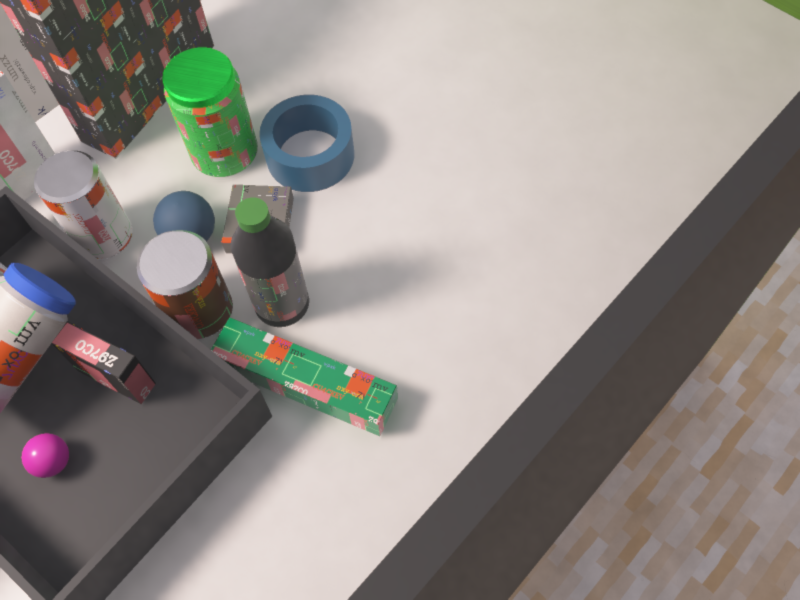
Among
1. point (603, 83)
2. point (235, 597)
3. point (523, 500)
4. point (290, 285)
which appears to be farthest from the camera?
point (603, 83)

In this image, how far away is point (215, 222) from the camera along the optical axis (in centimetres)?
97.6

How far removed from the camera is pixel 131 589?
790 millimetres

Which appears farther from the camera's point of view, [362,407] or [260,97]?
[260,97]

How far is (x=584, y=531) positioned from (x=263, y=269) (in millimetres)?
1107

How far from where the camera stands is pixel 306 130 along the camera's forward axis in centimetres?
103.2

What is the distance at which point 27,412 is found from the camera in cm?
87.1

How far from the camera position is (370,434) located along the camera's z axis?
85.3 cm

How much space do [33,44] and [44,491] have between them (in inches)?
18.02

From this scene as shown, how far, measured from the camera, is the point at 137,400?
861 millimetres

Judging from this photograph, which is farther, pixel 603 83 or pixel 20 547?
pixel 603 83

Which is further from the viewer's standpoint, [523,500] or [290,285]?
[290,285]

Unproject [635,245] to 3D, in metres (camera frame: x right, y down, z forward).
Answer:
(0.264, -0.061, 0.947)

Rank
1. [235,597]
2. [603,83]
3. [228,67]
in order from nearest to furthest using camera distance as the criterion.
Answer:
[235,597]
[228,67]
[603,83]

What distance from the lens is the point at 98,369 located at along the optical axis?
0.821m

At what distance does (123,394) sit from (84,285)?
14.7cm

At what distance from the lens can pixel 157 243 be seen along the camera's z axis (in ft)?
2.739

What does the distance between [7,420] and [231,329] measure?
0.248 metres

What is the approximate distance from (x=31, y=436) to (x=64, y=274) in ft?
0.619

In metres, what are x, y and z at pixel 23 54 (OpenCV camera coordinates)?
(-0.603, -0.393, 1.351)

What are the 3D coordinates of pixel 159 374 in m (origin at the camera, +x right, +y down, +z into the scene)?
(-0.253, 0.078, 0.886)

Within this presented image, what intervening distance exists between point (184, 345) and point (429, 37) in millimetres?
525

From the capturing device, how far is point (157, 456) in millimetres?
846
